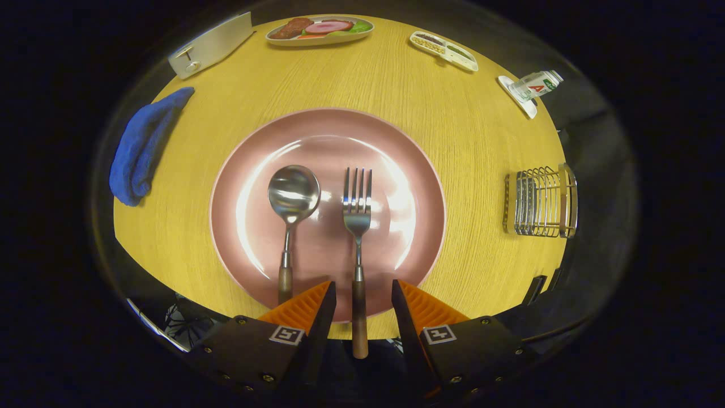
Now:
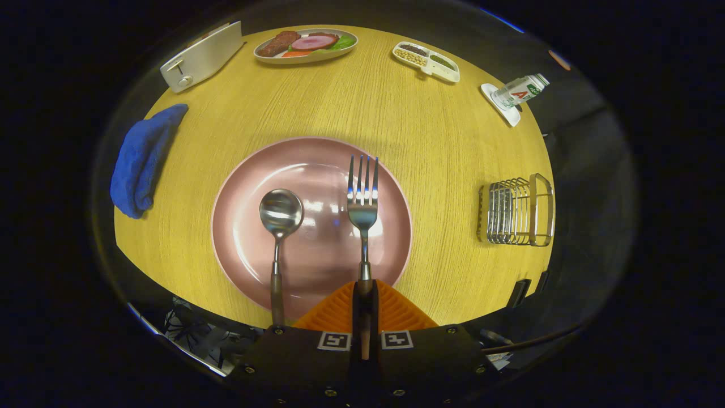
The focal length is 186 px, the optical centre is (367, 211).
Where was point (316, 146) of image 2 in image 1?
[338, 119]
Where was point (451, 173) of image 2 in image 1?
[478, 159]
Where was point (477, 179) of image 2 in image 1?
[503, 167]
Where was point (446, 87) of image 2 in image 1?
[465, 75]
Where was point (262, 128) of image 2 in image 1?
[274, 104]
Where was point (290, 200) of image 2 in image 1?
[305, 177]
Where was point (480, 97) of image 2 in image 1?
[498, 88]
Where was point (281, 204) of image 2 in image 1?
[294, 181]
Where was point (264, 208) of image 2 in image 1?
[274, 187]
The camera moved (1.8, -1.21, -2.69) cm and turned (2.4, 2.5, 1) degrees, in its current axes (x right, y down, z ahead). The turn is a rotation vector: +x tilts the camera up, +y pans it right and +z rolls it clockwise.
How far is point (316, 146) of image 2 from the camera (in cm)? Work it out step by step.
Same point in image 1: (338, 119)
Lens distortion: too large to triangulate
Estimated depth ≈ 17.9 cm
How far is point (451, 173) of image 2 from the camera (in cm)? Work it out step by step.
Same point in image 1: (478, 159)
Lens distortion: too large to triangulate
Estimated depth ≈ 25.3 cm
